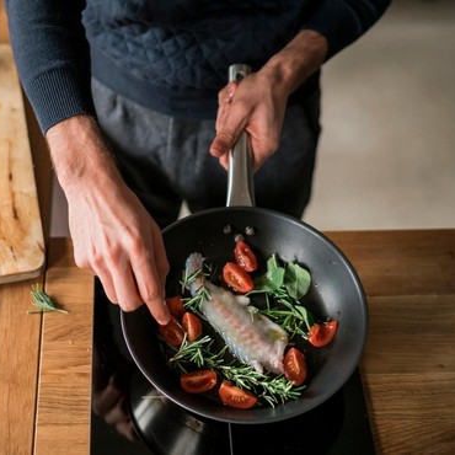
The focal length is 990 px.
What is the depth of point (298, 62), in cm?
122.3
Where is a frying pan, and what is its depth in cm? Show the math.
Location: (266, 242)
Endpoints: (231, 68), (288, 417)
Size in the image = sqrt((288 - 231)**2 + (417 - 68)**2) = 354 px
Physical size ~ 39.7 cm
Depth = focal length * physical size / size in the image = 990 * 39.7 / 354 = 111.0 cm
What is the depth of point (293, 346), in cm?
109.1
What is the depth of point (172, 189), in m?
1.43
